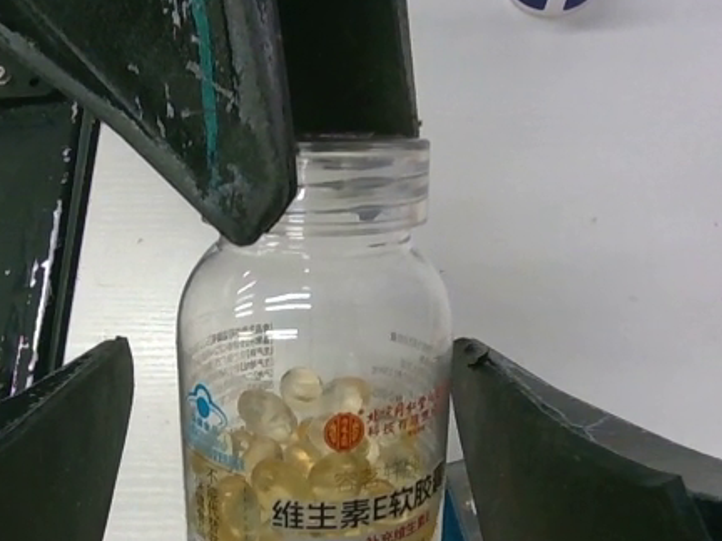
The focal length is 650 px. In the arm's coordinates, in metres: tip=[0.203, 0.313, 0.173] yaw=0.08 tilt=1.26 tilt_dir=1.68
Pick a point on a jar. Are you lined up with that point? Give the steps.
Jar: at (316, 329)
Where the gripper would land if lowered straight down: (291, 351)
Gap right in the picture ≈ 0.008 m
Gap up in the picture ≈ -0.009 m, ignoring height (the point only appears above the landing spot because of the viewpoint)
Picture right, in the arm's axes = (cos(yaw), sin(yaw)) = (cos(0.08), sin(0.08)) = (0.997, 0.080)
Picture up, in the arm's axes = (-sin(yaw), cos(yaw)) = (-0.080, 0.997)
Move = gap right * picture right + gap up * picture up = 0.008 * (0.997, 0.080) + (-0.009) * (-0.080, 0.997) = (0.009, -0.008) m
New position = tip + move = (0.203, 0.313) + (0.009, -0.008) = (0.212, 0.305) m
Length of the move = sqrt(0.009^2 + (-0.008)^2) = 0.012 m
Lined up (within 0.02 m)? 0.012 < 0.02, so yes
